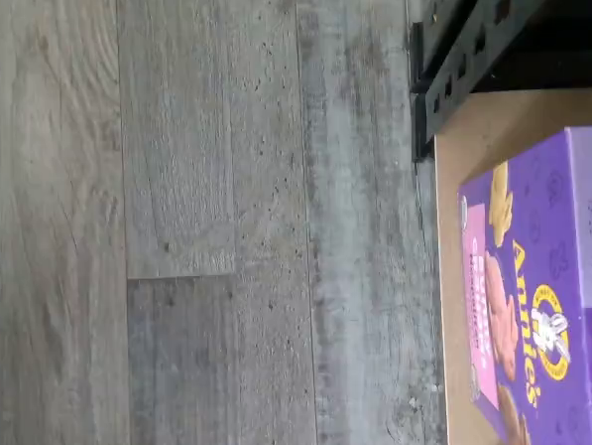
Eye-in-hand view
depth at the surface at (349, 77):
47.2 centimetres
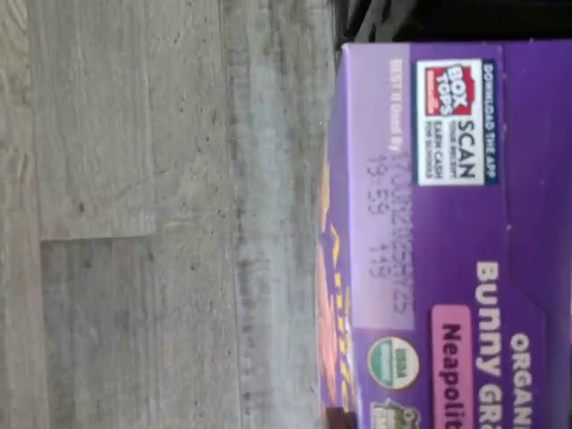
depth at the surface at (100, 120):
40.5 centimetres
